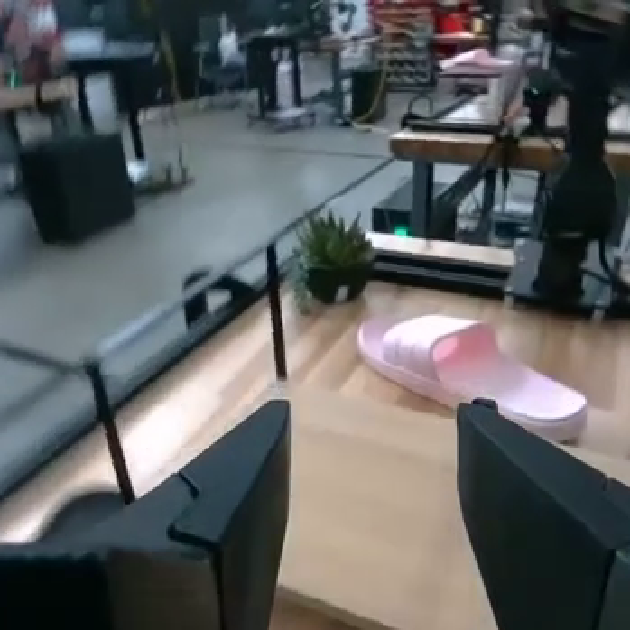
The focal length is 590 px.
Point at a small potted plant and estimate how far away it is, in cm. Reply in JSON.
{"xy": [334, 268], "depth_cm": 75.2}
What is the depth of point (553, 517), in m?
0.068
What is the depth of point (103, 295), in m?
3.005
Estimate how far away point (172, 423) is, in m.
0.577
